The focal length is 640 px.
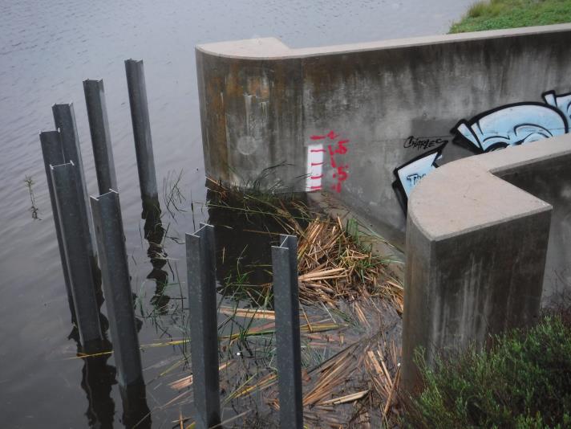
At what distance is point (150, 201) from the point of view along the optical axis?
9.75 meters

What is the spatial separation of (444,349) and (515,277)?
737 mm

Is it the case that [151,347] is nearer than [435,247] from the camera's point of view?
No

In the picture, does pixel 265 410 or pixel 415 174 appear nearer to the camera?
pixel 265 410

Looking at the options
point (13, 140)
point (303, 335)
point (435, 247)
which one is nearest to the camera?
point (435, 247)

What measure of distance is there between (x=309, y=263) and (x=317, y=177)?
194 centimetres

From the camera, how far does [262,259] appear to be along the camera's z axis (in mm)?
8140

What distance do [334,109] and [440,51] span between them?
1.70 m

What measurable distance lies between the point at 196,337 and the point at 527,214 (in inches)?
100

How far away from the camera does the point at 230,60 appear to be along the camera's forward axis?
880 cm

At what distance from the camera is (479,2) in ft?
61.6

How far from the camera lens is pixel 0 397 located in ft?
20.1

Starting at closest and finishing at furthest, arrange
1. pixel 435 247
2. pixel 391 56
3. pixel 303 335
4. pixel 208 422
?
1. pixel 435 247
2. pixel 208 422
3. pixel 303 335
4. pixel 391 56

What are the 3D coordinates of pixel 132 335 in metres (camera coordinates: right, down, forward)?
(-1.34, 1.06, 5.63)

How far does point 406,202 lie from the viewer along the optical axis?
32.0 ft

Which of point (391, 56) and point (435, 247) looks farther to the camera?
point (391, 56)

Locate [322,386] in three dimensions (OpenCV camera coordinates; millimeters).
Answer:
(323, 1481, 5551)

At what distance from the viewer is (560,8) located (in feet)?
46.5

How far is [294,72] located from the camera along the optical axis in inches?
341

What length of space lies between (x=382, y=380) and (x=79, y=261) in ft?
9.76

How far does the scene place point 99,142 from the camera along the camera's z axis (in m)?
8.33

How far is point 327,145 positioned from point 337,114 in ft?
1.53

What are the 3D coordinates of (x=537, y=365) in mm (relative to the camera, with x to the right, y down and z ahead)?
(1420, 851, 3612)
